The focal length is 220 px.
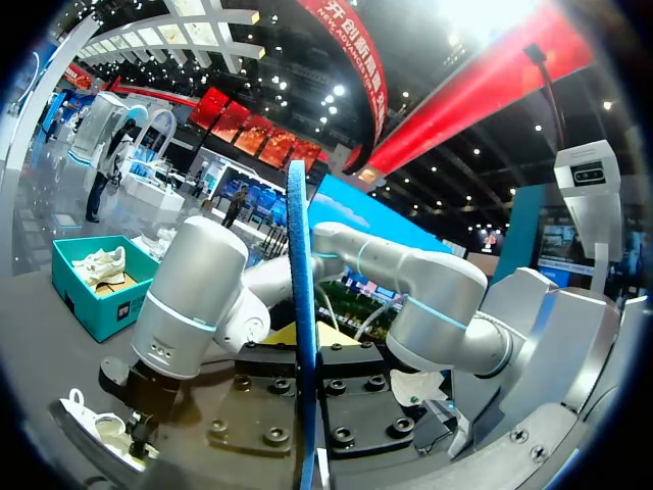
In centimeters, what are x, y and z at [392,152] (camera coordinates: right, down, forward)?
(196.0, -246.5, 521.5)

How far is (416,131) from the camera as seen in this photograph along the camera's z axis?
4.05 m

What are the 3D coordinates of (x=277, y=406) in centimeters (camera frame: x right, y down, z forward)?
(-1.4, 5.3, 5.5)

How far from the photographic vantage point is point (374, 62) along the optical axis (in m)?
2.80

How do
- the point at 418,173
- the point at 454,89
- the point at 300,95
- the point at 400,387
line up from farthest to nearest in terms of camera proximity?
the point at 418,173 > the point at 300,95 > the point at 454,89 > the point at 400,387

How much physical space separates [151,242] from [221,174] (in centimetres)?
415.7

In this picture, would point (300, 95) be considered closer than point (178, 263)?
No

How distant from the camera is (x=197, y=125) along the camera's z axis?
18.104 feet

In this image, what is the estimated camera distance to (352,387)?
0.07 m

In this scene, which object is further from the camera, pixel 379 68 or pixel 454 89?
pixel 379 68

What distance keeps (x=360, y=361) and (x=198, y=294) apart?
184mm

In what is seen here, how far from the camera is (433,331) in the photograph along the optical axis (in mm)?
259

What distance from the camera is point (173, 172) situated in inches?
183.39

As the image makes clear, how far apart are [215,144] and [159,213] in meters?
3.42

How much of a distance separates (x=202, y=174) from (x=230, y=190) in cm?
112.8

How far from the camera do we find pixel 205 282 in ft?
0.65

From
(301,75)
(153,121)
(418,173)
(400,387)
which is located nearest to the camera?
(400,387)

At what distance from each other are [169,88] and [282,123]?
15.209 feet

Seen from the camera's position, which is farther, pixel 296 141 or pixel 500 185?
pixel 296 141

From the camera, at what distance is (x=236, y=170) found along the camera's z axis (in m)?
6.22

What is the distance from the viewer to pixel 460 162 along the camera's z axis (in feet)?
16.51

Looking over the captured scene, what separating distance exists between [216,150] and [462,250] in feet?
29.71

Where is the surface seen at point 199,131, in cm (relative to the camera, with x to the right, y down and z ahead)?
(-397.0, -374.9, 564.9)
